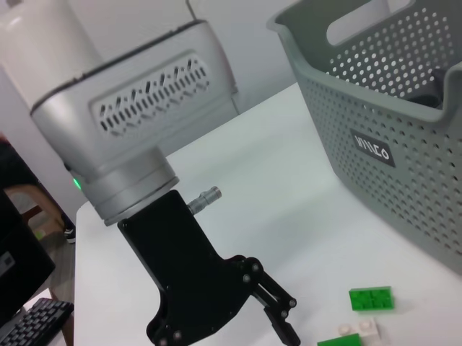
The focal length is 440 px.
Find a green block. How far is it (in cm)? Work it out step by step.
Location: (366, 299)
Endpoints: (351, 300), (393, 298)
Apparent size = √((393 - 351)² + (300 - 298)²) = 42 px
Real size ≈ 3.2 cm
Depth = focal length × real size / apparent size = 440 × 3.2 / 42 = 33.5 cm
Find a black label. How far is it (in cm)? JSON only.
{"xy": [377, 149], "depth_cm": 34.1}
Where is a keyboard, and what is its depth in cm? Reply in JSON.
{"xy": [36, 329], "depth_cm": 84.8}
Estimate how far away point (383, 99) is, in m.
0.289
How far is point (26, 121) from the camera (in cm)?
77.1
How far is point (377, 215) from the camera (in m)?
0.434
